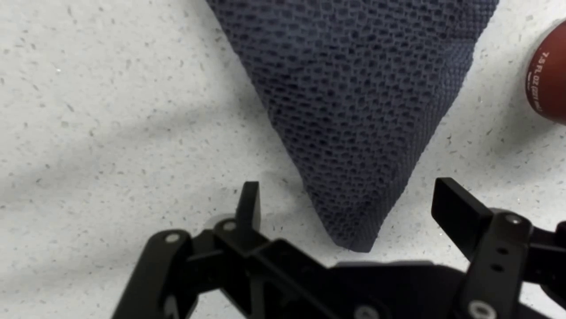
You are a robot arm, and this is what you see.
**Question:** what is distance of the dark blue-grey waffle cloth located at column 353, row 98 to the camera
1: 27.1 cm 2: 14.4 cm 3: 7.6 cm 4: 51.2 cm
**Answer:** 2

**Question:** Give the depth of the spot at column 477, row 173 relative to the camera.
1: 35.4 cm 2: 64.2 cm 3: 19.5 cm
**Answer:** 3

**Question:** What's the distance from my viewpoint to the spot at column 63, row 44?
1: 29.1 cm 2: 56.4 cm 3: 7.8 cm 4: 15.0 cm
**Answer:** 4

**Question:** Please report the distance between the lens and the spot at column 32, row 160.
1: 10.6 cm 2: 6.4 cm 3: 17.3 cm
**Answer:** 3

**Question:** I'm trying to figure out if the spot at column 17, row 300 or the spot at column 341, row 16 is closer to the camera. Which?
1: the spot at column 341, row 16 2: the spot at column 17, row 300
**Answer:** 1

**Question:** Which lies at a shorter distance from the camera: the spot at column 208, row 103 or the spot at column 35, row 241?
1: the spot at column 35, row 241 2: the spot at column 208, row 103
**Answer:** 2

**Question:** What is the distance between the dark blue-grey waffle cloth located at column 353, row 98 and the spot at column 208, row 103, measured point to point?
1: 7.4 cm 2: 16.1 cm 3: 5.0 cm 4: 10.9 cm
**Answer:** 1

